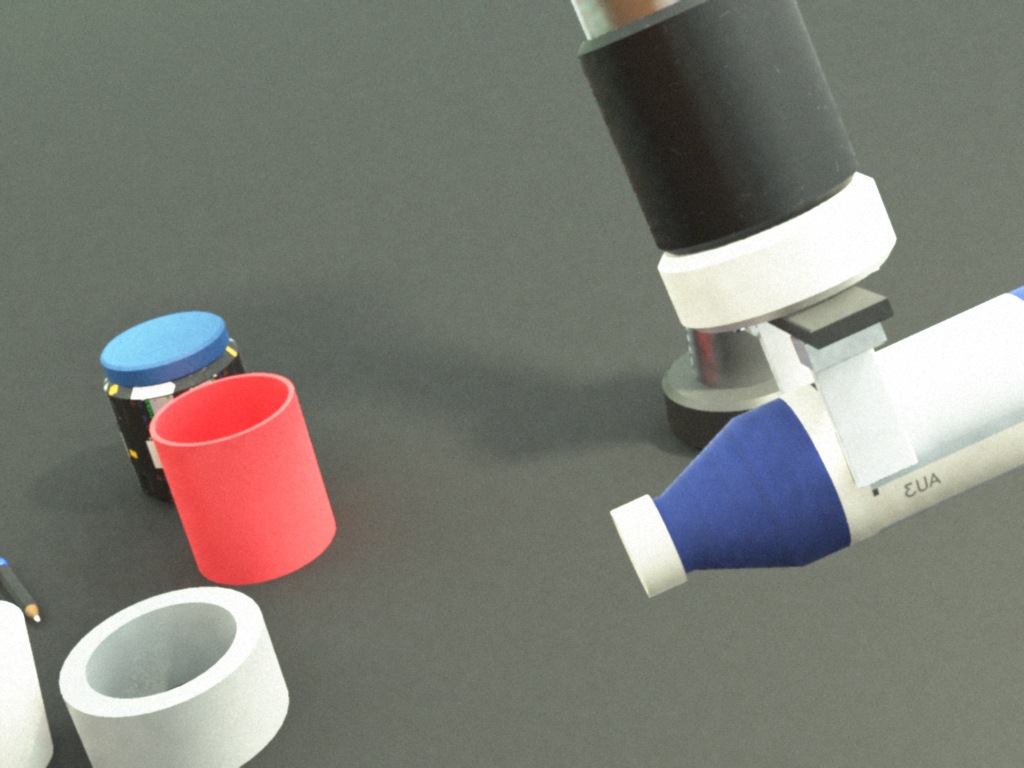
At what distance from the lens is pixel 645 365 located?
1004 mm

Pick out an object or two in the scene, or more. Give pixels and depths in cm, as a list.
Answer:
- pencil (18, 591): 89.0 cm

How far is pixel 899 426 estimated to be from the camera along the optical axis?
1.459 ft

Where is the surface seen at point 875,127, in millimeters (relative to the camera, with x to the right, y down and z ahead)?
(324, -228, 1331)

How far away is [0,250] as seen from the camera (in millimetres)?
1547

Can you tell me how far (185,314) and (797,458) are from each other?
61.2cm

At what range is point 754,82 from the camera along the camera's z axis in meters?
0.422

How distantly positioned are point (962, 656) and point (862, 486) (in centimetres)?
26.7

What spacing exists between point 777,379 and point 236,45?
1.873 m

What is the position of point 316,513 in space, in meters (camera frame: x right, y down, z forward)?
(-0.114, 0.075, 0.869)

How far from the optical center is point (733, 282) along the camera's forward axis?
436 mm

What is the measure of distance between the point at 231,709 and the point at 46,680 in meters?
0.165

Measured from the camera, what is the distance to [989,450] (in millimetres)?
456

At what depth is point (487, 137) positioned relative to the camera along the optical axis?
60.95 inches

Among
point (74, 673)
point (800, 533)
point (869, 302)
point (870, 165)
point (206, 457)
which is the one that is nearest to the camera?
point (869, 302)

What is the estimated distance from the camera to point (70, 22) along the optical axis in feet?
8.953

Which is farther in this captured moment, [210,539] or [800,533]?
[210,539]

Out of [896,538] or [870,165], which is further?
[870,165]
